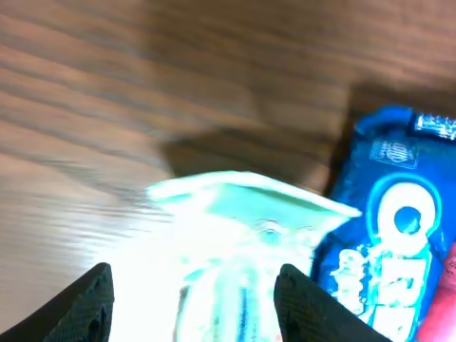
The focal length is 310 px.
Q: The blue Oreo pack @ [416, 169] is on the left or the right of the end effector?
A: right
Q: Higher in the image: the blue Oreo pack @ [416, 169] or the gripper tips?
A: the blue Oreo pack @ [416, 169]
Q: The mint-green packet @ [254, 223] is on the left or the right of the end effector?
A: right
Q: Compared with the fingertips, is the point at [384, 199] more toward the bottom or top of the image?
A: top
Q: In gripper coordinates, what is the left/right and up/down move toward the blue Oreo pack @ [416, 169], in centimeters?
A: 8.9 right; 2.0 up
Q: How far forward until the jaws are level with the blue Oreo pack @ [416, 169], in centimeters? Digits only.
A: 3.8
